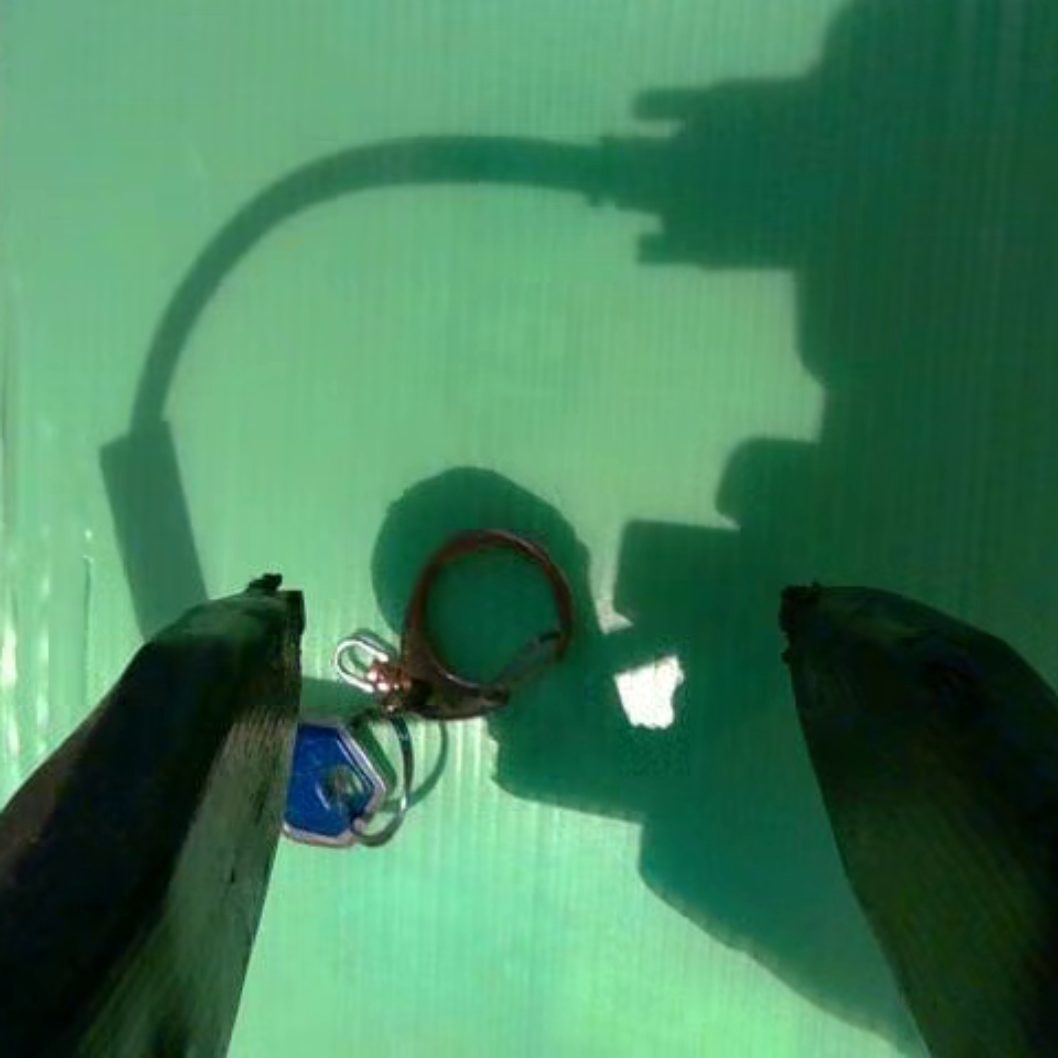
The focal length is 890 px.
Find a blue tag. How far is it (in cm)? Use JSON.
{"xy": [333, 787], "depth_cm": 12.9}
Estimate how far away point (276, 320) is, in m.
0.129
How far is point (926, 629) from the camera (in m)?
0.082
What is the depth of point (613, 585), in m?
0.119
